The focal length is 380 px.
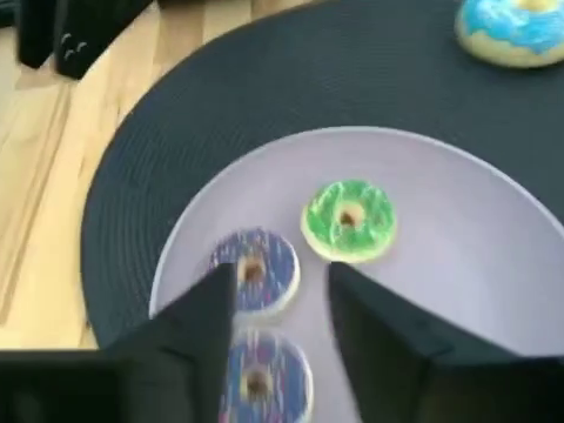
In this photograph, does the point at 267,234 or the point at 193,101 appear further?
the point at 193,101

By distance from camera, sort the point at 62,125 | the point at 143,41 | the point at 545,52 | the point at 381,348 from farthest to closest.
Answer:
1. the point at 143,41
2. the point at 62,125
3. the point at 545,52
4. the point at 381,348

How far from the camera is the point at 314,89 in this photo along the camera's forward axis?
0.278 m

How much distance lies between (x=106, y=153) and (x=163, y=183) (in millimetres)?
58

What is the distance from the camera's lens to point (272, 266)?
0.187 meters

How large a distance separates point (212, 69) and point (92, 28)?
5.63 inches

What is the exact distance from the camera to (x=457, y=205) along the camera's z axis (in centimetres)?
20.4

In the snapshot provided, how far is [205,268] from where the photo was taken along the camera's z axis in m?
0.199

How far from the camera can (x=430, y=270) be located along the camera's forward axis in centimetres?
19.6

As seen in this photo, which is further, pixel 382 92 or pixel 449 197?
pixel 382 92

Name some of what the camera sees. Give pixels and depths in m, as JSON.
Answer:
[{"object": "lavender plate", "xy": [482, 293], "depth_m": 0.187}, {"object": "blue-iced donut", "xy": [529, 27], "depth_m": 0.254}]

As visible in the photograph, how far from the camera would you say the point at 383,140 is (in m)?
0.218

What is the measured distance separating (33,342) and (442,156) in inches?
9.67

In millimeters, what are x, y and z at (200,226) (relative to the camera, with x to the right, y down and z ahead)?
(-45, 8, 204)

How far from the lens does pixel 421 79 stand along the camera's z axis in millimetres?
273

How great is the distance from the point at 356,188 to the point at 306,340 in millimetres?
82

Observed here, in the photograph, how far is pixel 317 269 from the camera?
20.0 centimetres

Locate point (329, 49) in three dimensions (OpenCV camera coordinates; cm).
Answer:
(3.6, -12.5, 29.9)
